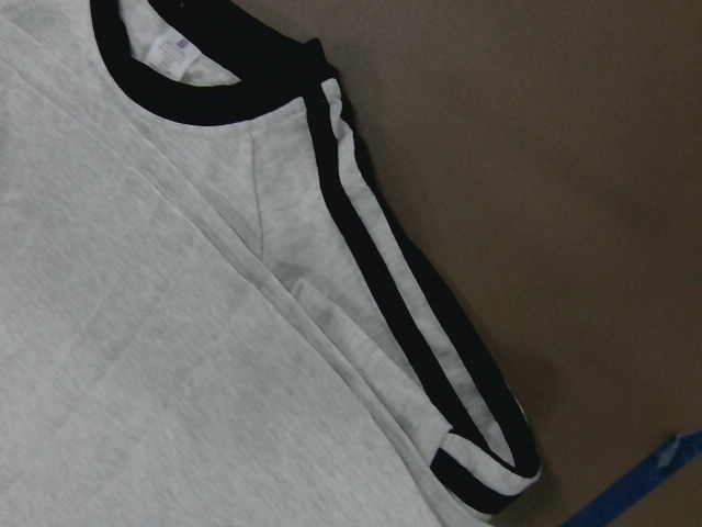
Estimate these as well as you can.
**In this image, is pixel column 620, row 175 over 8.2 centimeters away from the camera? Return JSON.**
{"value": true}

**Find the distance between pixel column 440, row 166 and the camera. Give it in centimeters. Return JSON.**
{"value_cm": 20.4}

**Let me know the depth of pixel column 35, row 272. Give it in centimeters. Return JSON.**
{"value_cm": 26.9}

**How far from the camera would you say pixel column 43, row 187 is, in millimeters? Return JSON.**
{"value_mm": 270}

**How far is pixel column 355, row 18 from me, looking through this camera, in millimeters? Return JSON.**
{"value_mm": 219}

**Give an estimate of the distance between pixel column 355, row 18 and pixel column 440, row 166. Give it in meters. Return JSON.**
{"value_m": 0.076}

